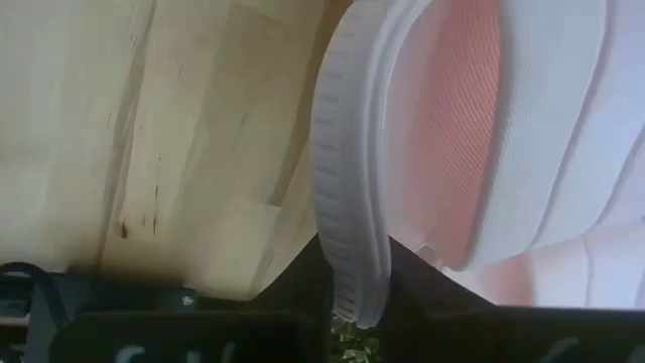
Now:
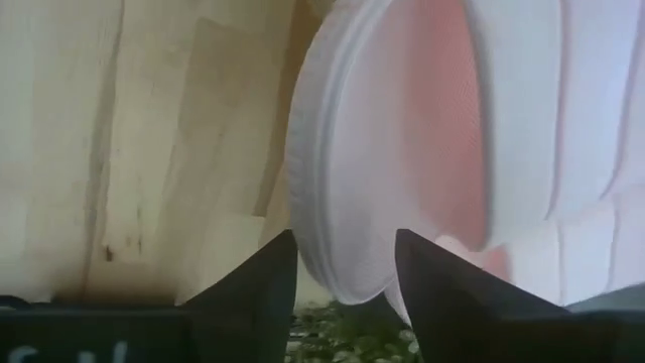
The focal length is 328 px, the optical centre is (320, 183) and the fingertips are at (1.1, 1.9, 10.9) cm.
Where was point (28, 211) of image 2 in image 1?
[49, 182]
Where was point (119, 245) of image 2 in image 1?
[134, 223]
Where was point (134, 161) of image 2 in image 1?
[155, 142]
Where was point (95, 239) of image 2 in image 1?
[112, 215]
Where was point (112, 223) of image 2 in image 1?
[129, 201]
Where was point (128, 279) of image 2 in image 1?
[141, 257]
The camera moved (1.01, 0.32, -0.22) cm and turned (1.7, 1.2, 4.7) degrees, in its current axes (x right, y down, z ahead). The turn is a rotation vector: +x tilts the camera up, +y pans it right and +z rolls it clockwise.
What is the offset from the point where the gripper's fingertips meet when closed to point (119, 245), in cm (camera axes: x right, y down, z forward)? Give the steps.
In image 1: (134, 223)
Lens distortion: small
With the camera's turn undone = (134, 223) rotated by (-1.7, -1.2, -4.7) degrees = (128, 249)
Shift in x = 128 - 119 = 9 px, too small to triangulate
Depth ≈ 27.7 cm
Right of the camera = (x - centre x) * depth / focal length = (119 - 320) * 27.7 / 328 = -17.0 cm
Down from the camera = (y - centre y) * depth / focal length = (245 - 183) * 27.7 / 328 = 5.2 cm
Offset = (right, down, depth) - fingertips = (-17.0, 5.2, 27.7) - (1.1, 1.9, 10.9) = (-18.1, 3.3, 16.8) cm
Would the fingertips close on that exact spot? no
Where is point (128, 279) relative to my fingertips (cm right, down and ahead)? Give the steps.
In image 1: (141, 257)
Lens distortion: small
With the camera's turn undone = (141, 257) rotated by (-1.7, -1.2, -4.7) degrees = (138, 283)
Shift in x = 138 - 128 = 10 px
Pixels from centre = 138 - 320 = -182 px
Depth = (focal length * move right - pixels from centre * move ahead) / shift = (328 * 1.01 - (-182) * (-0.22)) / 10 = (331.28 - 40.04) / 10 = 291.24 / 10 = 29.1 cm
Right of the camera ≈ -17.2 cm
Down from the camera ≈ 8.6 cm
Offset = (right, down, depth) - fingertips = (-17.2, 8.6, 29.1) - (1.1, 1.9, 10.9) = (-18.3, 6.7, 18.2) cm
Would the fingertips close on that exact spot? no
